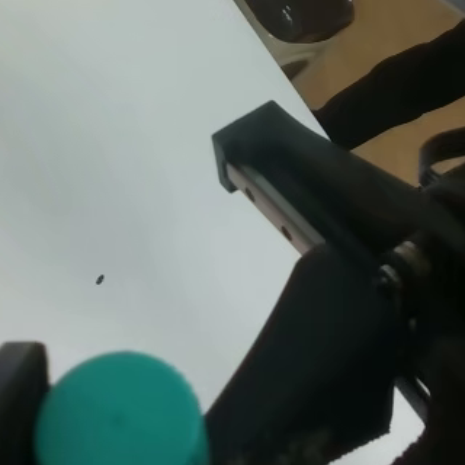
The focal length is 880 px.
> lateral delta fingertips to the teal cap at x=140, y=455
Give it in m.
0.012 meters left
